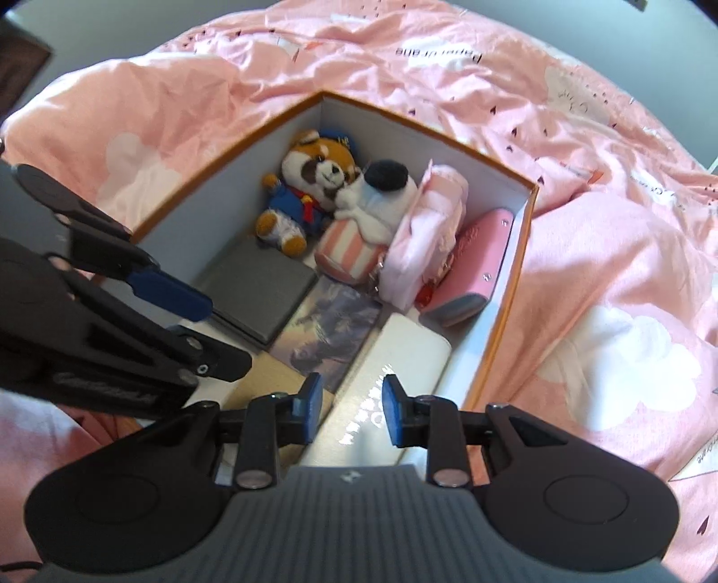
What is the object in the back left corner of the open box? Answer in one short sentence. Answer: It is a small orange and white plush animal in a blue outfit.
How much further from the lens than the pink case at (x=476, y=264) is the point at (x=378, y=144) in mm? Answer: about 42 mm
Can you tell me whether the red-panda plush at (x=310, y=188) or the pale pink pouch at (x=426, y=233) is closer to the camera? Answer: the pale pink pouch
Compared to the pink quilt at (x=606, y=251), how much farther from the lens is the point at (x=272, y=107) in mm? Answer: about 110 mm
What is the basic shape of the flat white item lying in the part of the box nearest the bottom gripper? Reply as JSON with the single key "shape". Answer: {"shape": "rectangle with rounded corners"}
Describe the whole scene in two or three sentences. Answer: An open box with brown edges sits on pink bedding patterned with white clouds and lettering. Inside it are small plush toys, pink pouches or cases and several flat items. Black robotic gripper parts with blue tips reach in from the left and the bottom of the picture.
